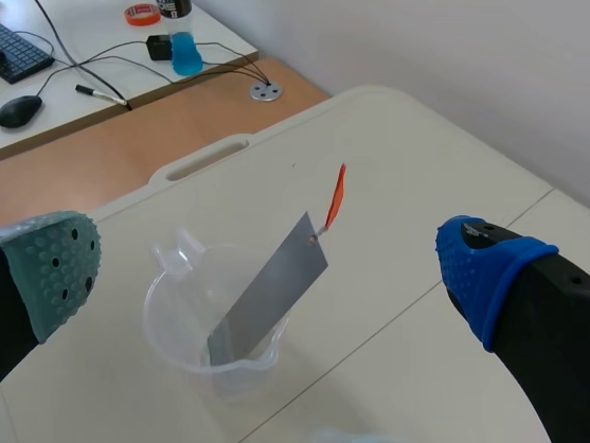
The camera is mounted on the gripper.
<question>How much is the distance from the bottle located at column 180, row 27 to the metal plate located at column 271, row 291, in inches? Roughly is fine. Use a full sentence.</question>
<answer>As the crow flies, the bottle located at column 180, row 27 to the metal plate located at column 271, row 291 is 32 in.</answer>
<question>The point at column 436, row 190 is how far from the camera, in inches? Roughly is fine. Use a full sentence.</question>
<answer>The picture puts the point at column 436, row 190 at a depth of 17 in.</answer>
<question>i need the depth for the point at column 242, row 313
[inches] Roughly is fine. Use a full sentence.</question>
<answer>The estimated depth of the point at column 242, row 313 from the camera is 12 in.</answer>
